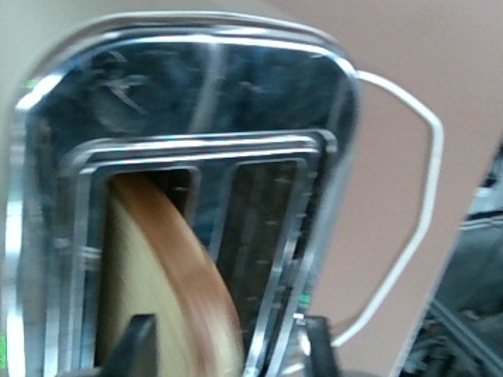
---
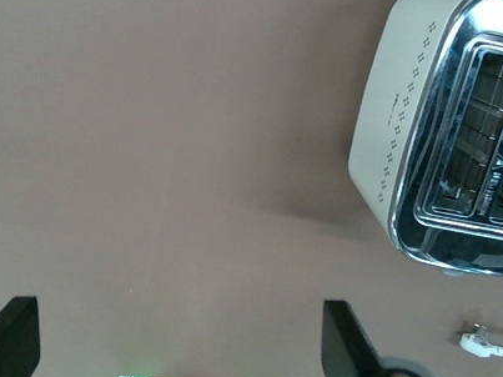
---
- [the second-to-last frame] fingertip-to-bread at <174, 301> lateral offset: 0.8 in left
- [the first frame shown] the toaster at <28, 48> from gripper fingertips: 4.8 in
